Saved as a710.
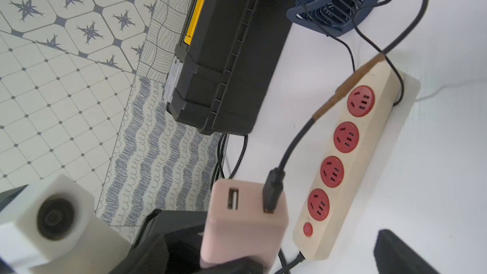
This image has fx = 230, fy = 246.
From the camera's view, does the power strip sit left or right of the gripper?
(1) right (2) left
(1) right
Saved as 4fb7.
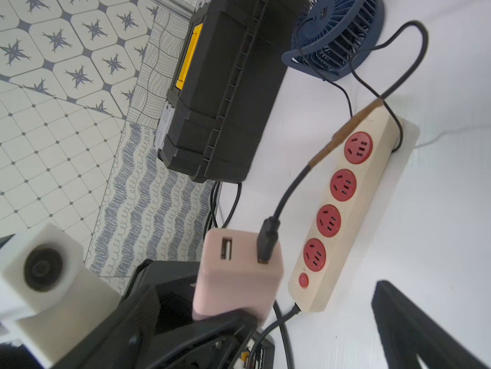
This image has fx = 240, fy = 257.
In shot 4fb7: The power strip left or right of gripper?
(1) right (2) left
(1) right
